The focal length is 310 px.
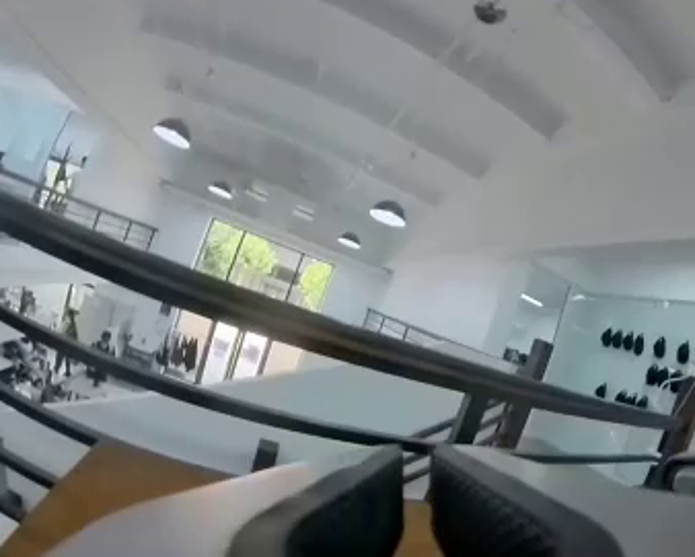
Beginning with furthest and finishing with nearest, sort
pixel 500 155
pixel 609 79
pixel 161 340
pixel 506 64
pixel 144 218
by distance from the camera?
pixel 161 340 > pixel 144 218 > pixel 500 155 > pixel 506 64 > pixel 609 79

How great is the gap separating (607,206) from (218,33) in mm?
5243

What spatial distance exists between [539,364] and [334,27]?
419.4 cm

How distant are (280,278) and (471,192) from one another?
4.24 metres

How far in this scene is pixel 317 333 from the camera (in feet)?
2.07

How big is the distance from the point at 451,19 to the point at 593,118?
5.954 feet

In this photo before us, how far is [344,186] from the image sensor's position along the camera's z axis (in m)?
6.44

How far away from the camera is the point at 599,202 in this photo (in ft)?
7.23

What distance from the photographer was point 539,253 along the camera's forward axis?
3.00 metres

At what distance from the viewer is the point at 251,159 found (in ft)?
21.13

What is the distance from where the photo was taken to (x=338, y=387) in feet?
7.00

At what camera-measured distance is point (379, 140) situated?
4844 millimetres

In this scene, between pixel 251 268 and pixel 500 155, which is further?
pixel 251 268

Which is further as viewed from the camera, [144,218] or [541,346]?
[144,218]

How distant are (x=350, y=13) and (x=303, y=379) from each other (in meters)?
3.38

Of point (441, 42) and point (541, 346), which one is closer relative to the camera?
point (541, 346)

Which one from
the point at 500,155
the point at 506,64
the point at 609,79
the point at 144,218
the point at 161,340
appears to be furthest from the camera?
the point at 161,340

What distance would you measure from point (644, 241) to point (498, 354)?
227.7cm

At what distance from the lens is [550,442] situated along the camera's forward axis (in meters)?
3.49

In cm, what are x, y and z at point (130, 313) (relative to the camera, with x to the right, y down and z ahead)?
(-544.0, 79.3, 722.5)

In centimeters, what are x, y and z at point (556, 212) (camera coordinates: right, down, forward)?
(213.5, -72.6, 273.5)

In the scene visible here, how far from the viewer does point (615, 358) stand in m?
3.08

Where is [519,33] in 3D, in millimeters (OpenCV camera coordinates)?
(1434, -2281, 2137)
